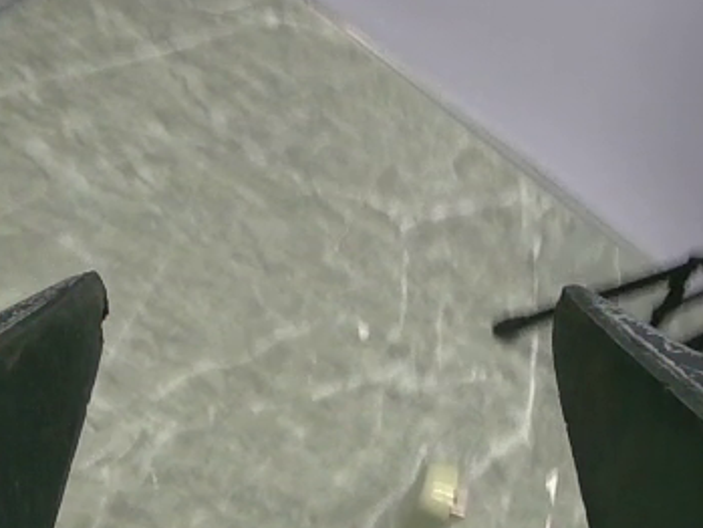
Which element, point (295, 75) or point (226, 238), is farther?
point (295, 75)

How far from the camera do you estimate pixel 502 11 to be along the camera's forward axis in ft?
2.236

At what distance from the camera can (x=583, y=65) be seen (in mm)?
692

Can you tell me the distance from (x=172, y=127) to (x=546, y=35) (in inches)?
13.53

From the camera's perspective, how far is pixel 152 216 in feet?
1.668

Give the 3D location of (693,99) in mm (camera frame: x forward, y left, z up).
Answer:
(680, -302, 145)

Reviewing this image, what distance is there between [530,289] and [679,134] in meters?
0.205

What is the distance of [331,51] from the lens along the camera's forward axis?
2.279 feet

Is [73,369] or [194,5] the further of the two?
[194,5]

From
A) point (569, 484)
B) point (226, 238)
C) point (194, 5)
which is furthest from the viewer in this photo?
point (194, 5)

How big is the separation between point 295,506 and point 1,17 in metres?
0.374

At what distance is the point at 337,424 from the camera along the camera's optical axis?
50.7 cm

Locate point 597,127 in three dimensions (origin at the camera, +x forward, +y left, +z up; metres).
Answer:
(0.731, -0.231, 0.128)

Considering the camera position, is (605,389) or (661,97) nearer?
(605,389)

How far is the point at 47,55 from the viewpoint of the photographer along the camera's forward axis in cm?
52.8

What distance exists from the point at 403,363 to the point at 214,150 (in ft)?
0.667

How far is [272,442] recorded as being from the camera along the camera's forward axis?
477 millimetres

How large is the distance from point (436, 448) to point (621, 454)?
0.438 metres

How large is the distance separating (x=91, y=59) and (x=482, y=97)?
0.368 m

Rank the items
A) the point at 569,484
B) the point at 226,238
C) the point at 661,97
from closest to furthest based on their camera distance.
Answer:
the point at 226,238 < the point at 569,484 < the point at 661,97

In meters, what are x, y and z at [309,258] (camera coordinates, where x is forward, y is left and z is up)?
(0.562, 0.030, 0.004)

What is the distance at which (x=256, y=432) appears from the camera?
474mm

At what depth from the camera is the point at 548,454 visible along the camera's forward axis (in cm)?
59.0
